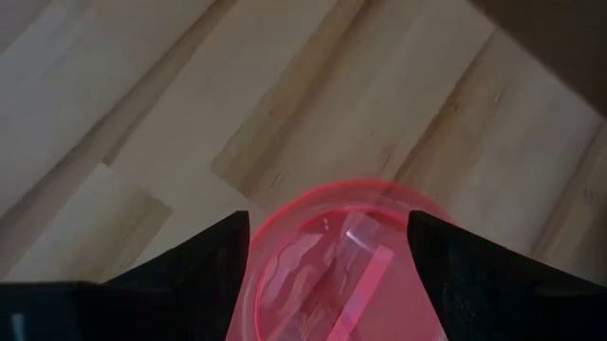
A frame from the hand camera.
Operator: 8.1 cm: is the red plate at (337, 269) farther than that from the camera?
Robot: Yes
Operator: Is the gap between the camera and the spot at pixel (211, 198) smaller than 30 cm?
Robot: Yes
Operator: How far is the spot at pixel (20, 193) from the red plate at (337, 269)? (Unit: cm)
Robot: Around 17.1 cm
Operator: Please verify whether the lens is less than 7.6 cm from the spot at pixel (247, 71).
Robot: No
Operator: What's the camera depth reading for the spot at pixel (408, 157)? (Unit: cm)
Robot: Around 18.7 cm
